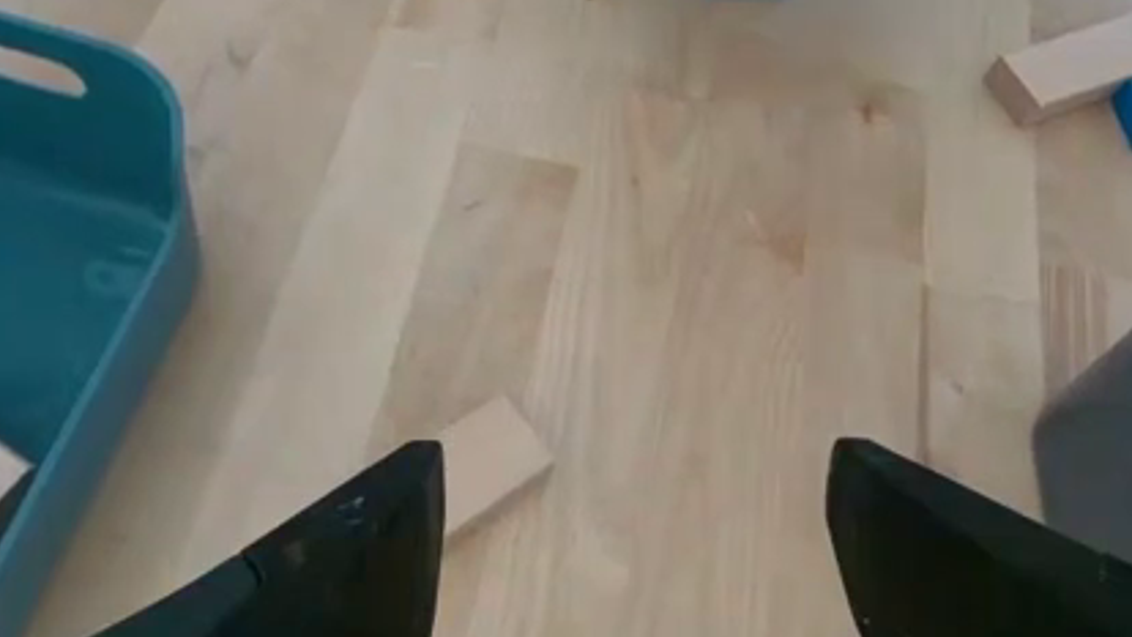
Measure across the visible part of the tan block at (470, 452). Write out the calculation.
Physical span ≈ 3.2 cm
Opposite edges: (450, 423), (504, 502)
Span in pixels = √((504 - 450)² + (502 - 423)²) = 96 px
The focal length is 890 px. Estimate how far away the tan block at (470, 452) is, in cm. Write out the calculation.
Distance from the camera = focal length × physical span / span in pixels = 890 × 3.2 / 96 = 29.7 cm
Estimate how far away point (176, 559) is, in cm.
27.9
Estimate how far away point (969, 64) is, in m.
0.394
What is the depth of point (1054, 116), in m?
0.383
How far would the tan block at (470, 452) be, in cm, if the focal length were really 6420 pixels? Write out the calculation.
Distance from the camera = focal length × physical span / span in pixels = 6420 × 3.2 / 96 = 214.0 cm
